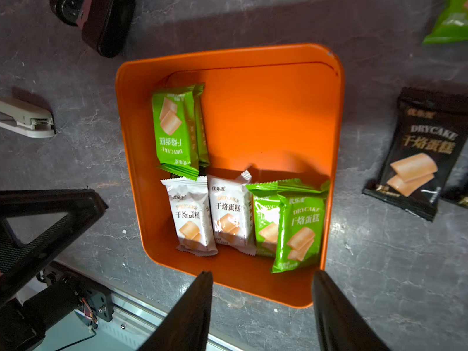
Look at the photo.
With pixel columns counted from the left edge, is the black foil cookie packet @ (x=437, y=117)'s column minus the centre column negative or positive?
Answer:
positive
Tallying items from right to left across the image, does the green packet @ (x=301, y=200) get tallied before the black foil cookie packet @ (x=437, y=117)?
Answer:
no
If the white foil cookie packet @ (x=188, y=192) is the target, is a leftward correction in the camera view the wrong move?
Answer:
no
Which direction word would mislead someone about where the white foil cookie packet @ (x=188, y=192) is relative to the green packet @ (x=301, y=200), right or left?
Answer:
right
